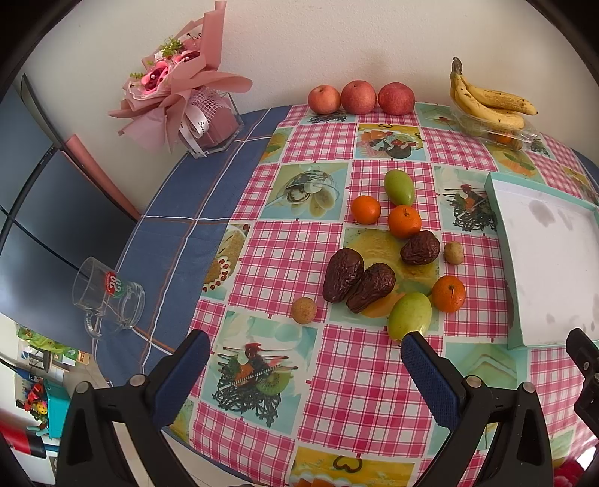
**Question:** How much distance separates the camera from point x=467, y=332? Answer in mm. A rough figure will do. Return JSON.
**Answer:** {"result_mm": 182}

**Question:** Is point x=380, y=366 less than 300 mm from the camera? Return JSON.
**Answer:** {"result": true}

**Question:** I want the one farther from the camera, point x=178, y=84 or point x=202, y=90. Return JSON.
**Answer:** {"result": "point x=202, y=90"}

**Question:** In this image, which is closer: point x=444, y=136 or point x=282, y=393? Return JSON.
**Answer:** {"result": "point x=282, y=393"}

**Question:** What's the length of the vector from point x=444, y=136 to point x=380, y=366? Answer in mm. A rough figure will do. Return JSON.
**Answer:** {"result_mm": 392}

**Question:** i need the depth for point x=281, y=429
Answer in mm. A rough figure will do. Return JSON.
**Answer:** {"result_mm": 182}

